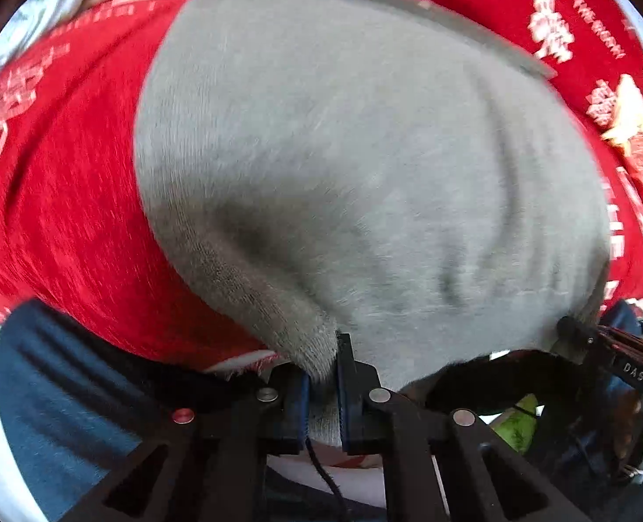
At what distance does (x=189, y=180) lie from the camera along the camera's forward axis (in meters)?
0.091

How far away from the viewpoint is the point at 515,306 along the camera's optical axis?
0.136m

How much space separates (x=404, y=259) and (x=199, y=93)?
4.44 inches

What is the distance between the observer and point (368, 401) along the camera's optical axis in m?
0.070

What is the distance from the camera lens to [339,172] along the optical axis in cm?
10.1

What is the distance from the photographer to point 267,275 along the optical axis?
103mm

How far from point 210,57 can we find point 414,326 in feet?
0.532

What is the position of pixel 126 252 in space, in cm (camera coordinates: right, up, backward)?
(-8.8, 0.5, -9.9)

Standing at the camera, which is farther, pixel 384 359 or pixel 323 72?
pixel 384 359

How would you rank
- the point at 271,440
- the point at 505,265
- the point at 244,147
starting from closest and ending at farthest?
the point at 271,440 < the point at 244,147 < the point at 505,265

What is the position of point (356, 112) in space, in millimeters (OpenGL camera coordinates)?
(14, 63, -101)

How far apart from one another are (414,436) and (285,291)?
0.068 meters

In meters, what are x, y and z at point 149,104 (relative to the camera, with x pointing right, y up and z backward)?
(-0.074, 0.069, -0.085)

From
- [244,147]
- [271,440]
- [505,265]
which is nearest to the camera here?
[271,440]

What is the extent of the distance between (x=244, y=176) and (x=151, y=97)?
0.200 feet

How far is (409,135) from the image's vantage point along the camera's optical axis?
0.106m

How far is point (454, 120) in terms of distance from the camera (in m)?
0.110

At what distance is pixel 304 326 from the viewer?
93 millimetres

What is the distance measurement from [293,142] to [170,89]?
62 mm

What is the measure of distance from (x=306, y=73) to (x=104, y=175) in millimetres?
101

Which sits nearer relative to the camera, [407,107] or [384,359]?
[407,107]

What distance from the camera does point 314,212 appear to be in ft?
0.337

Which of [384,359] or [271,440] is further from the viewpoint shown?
[384,359]
